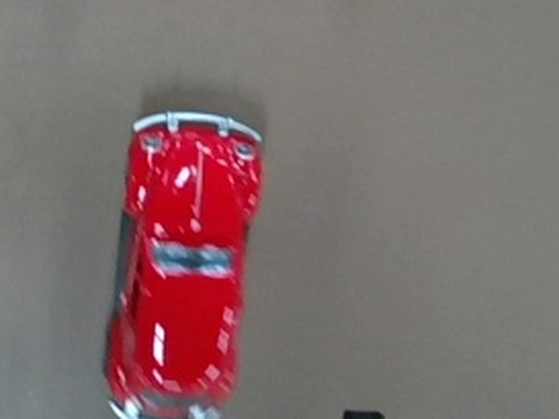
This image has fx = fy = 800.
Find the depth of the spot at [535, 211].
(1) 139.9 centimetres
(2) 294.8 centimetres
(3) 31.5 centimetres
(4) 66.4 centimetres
3
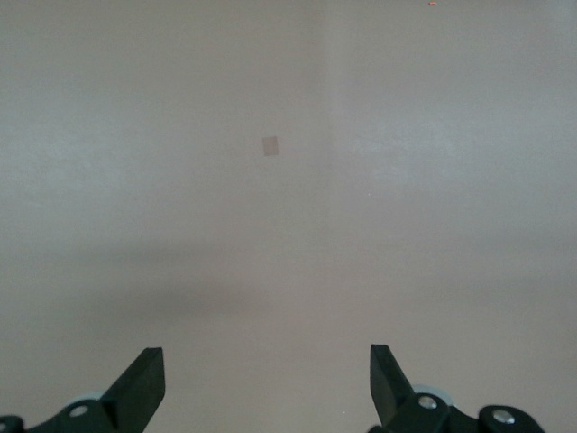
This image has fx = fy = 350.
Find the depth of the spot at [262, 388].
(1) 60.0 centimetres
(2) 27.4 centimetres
1
